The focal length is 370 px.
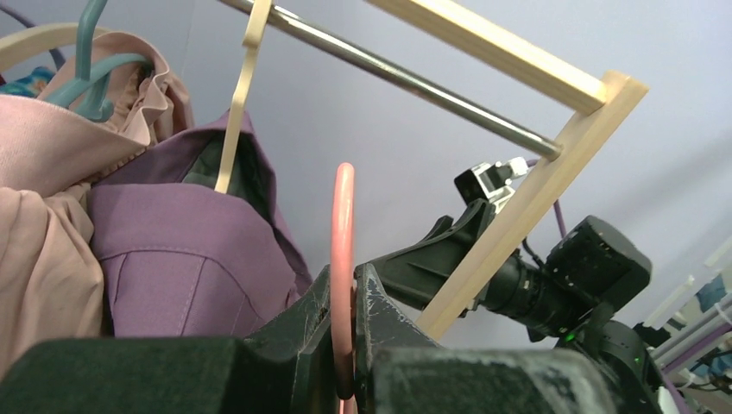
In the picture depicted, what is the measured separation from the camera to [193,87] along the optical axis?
801 mm

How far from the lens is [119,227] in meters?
0.18

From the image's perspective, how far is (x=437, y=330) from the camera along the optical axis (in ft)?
0.87

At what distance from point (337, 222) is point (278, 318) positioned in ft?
0.09

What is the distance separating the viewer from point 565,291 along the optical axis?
0.33m

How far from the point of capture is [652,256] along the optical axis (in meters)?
0.64

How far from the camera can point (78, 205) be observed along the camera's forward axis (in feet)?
0.59

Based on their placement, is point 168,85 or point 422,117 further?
point 422,117

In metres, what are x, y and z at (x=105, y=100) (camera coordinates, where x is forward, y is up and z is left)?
(0.231, 0.070, 0.167)

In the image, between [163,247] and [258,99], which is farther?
[258,99]

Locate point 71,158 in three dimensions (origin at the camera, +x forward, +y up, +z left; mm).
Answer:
(171, 24, 140)

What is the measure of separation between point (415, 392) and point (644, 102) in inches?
27.71

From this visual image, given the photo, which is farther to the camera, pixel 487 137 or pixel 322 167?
pixel 322 167

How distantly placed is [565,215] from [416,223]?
0.27m

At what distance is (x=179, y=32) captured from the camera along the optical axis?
72.6cm

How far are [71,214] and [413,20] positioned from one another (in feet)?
0.60

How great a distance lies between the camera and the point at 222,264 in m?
0.18
